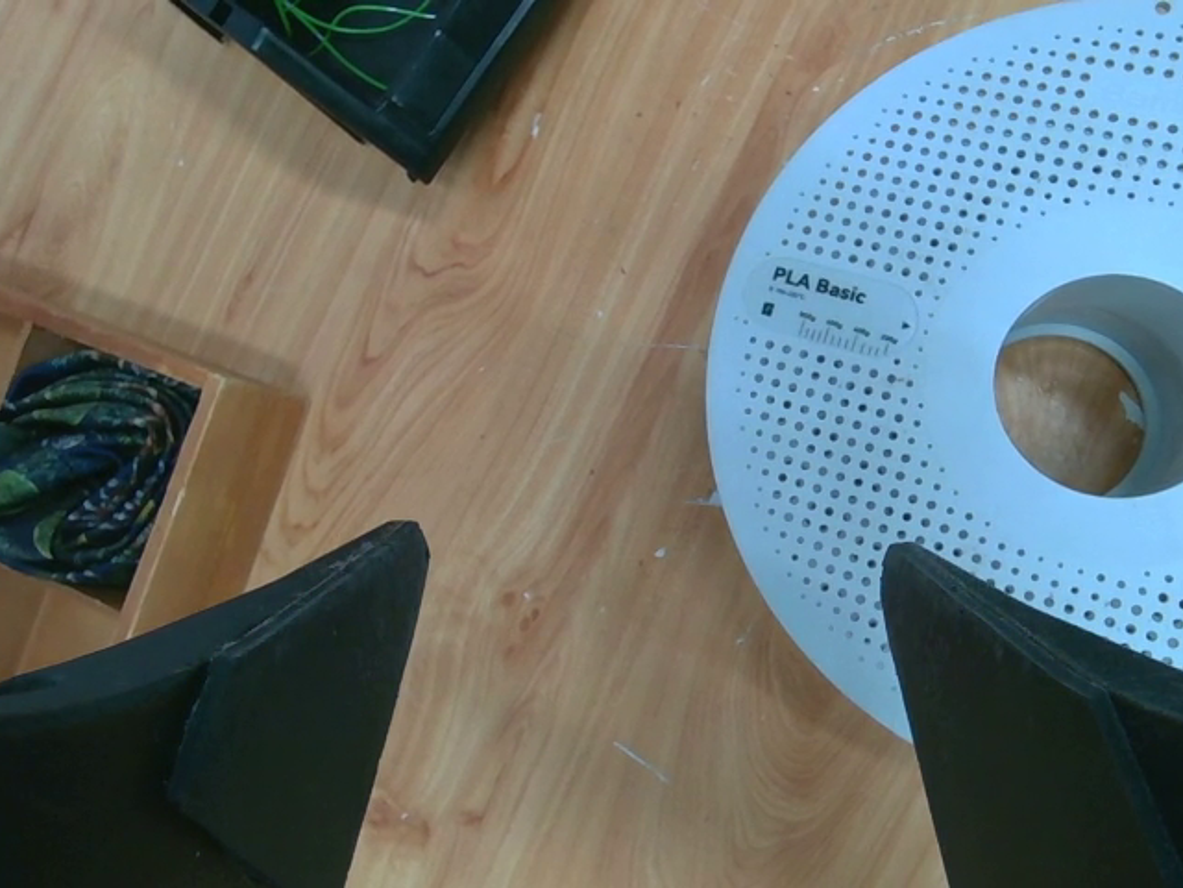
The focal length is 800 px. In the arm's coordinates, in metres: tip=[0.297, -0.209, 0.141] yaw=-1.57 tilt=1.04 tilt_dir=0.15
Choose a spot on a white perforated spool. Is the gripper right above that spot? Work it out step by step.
White perforated spool: at (1172, 143)
Where the gripper would land: (750, 562)
Gap right in the image ~ 0.114 m
Gap up in the image ~ 0.102 m
Image right, in the arm's axes = (cos(yaw), sin(yaw)) = (cos(-1.57), sin(-1.57)) = (0.001, -1.000)
Image up, in the arm's axes = (-sin(yaw), cos(yaw)) = (1.000, 0.001)
Move = gap right * image right + gap up * image up = 0.114 * (0.001, -1.000) + 0.102 * (1.000, 0.001) = (0.102, -0.114) m
Goal = tip + move = (0.297, -0.209) + (0.102, -0.114) = (0.399, -0.323) m
Length of the move = sqrt(0.102**2 + (-0.114)**2) = 0.153 m
Lined up (within 0.02 m)? 0.153 >= 0.02, so no
